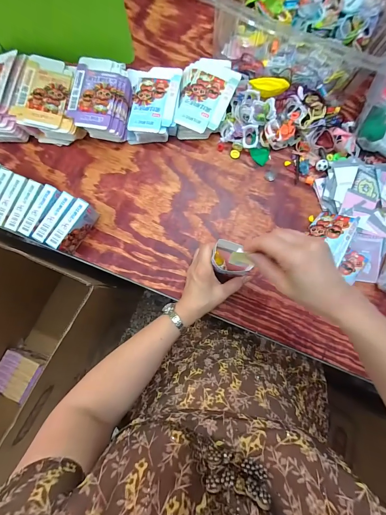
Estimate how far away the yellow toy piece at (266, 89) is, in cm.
48.4
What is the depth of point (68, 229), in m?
0.44
